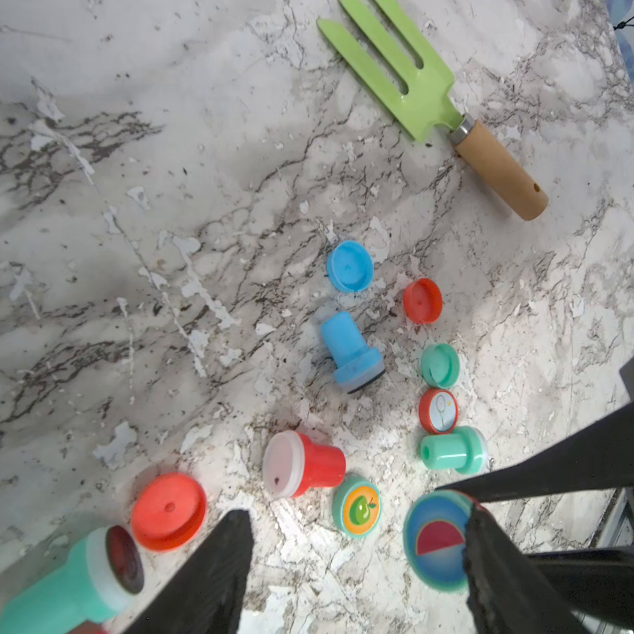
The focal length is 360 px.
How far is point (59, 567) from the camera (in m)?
0.127
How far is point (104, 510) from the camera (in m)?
0.135
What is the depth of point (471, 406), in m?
0.244
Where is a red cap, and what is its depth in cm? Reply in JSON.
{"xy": [171, 509], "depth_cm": 14.1}
